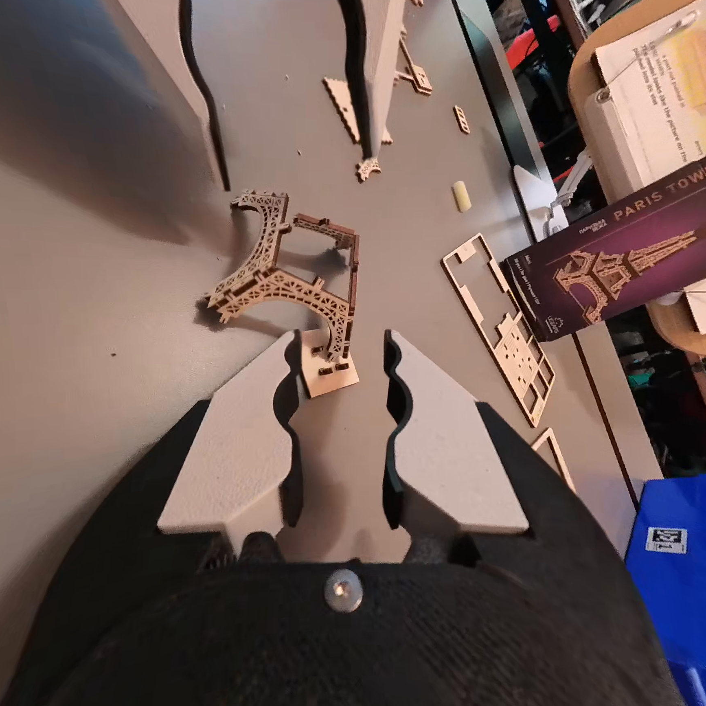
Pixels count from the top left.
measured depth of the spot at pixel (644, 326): 141.7 centimetres
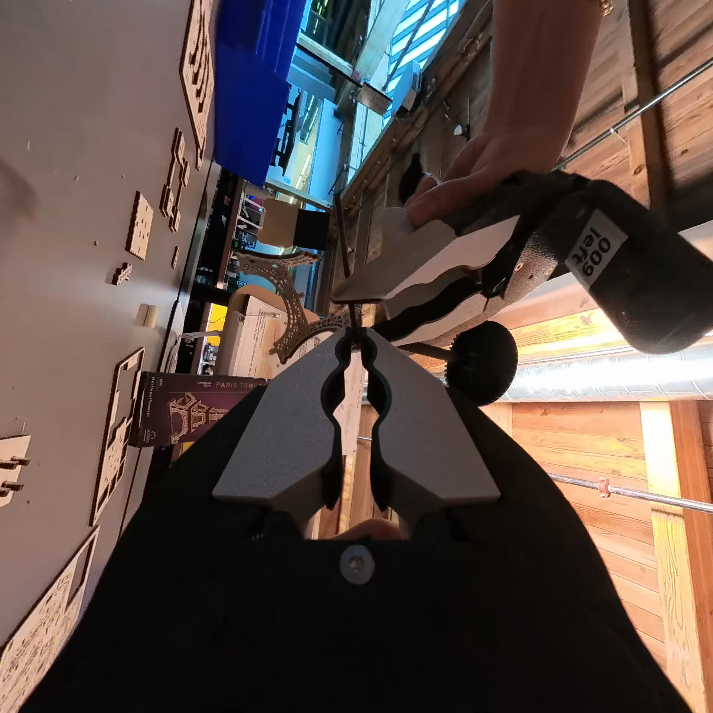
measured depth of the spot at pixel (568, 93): 18.1 centimetres
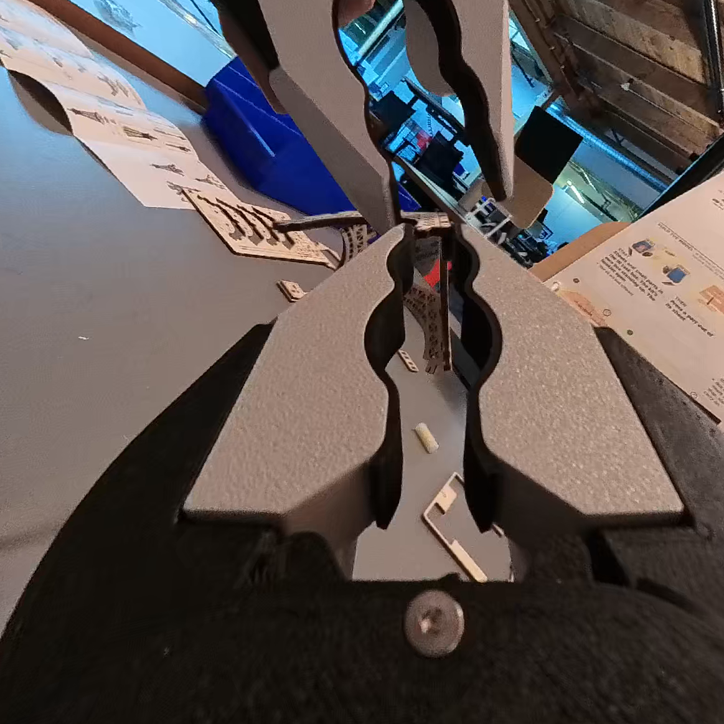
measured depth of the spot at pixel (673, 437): 7.0 centimetres
